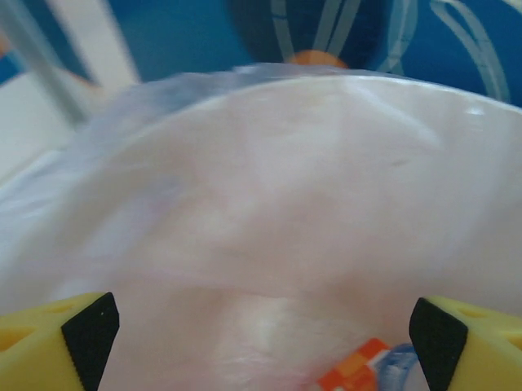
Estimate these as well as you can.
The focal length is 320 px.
**Distance from the end of the fingers to the orange label at pixel column 359, row 376, please. (in millimetres)**
251 millimeters

**Is my end effector aligned on the bin at pixel column 310, row 179 inside 17 millimeters?**
no

**For this image, determine the depth of the bin at pixel column 310, row 179. (in millimetres)**
205 millimeters

